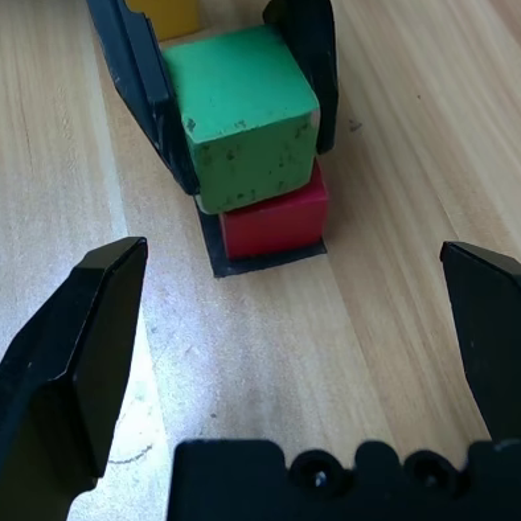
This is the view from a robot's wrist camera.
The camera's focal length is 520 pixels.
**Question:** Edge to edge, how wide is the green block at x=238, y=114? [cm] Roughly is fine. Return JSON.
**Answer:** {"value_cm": 4}

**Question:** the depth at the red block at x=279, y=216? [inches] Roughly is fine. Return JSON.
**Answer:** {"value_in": 8}

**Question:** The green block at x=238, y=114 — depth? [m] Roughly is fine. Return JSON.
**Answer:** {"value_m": 0.16}

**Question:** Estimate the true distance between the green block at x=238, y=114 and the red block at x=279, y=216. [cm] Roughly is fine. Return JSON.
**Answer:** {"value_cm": 5}

